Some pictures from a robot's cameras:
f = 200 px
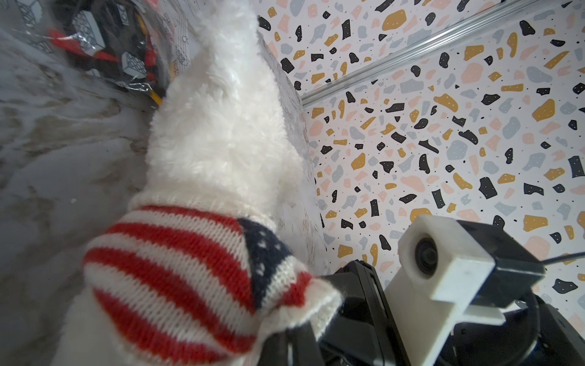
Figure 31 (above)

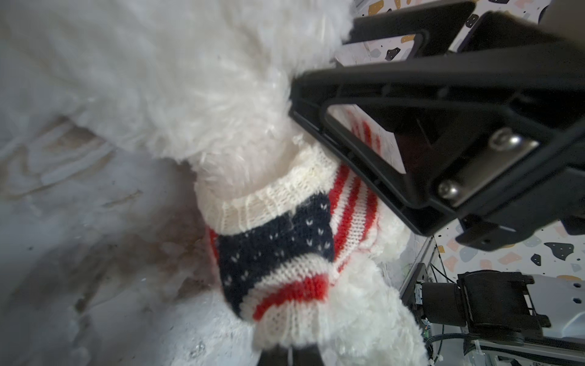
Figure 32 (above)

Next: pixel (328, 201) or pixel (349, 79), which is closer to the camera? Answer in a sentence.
Pretty sure it's pixel (349, 79).

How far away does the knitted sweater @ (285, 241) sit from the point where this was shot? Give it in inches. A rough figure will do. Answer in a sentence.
It's about 3 inches away.

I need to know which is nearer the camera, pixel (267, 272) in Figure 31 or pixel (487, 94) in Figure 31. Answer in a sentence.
Pixel (267, 272) in Figure 31 sits closer.

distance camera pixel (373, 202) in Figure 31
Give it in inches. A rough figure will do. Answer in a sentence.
It's about 27 inches away.

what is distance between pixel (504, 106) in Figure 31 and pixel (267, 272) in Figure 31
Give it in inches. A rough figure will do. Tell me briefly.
About 34 inches, straight-line.

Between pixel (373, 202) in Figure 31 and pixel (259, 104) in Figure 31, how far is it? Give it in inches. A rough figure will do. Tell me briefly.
Around 26 inches.

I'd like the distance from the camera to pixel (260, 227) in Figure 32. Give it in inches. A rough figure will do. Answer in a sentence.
The camera is 3 inches from pixel (260, 227) in Figure 32.

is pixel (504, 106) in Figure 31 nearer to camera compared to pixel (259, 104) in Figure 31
No.

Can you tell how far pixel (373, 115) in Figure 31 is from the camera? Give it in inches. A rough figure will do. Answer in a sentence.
It's roughly 29 inches from the lens.

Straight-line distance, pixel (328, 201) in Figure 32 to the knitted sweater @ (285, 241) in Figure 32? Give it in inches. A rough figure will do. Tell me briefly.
Around 1 inch, point to point.

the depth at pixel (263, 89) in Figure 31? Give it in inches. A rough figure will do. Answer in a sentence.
That's 5 inches.

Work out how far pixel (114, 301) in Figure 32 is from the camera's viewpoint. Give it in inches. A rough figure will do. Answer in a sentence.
The camera is 4 inches from pixel (114, 301) in Figure 32.

